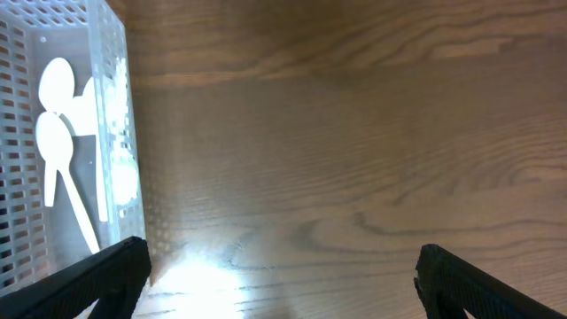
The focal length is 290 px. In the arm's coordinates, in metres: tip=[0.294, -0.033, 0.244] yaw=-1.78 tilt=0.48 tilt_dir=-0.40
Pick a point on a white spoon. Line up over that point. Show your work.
White spoon: pixel (54, 140)
Going straight down, the gripper lands at: (260, 194)
Gap right in the image ~ -0.232 m
Gap up in the image ~ 0.061 m
Image right, in the arm's axes = (cos(yaw), sin(yaw)) = (cos(-1.78), sin(-1.78)) = (-0.208, -0.978)
Image up, in the arm's axes = (-sin(yaw), cos(yaw)) = (0.978, -0.208)
Move = gap right * image right + gap up * image up = -0.232 * (-0.208, -0.978) + 0.061 * (0.978, -0.208) = (0.108, 0.214) m
Target = tip + move = (0.294, -0.033) + (0.108, 0.214) = (0.402, 0.181) m
Length of the move = sqrt(0.108**2 + 0.214**2) = 0.240 m
Lined up before the move (within 0.02 m)? 0.240 >= 0.02, so no
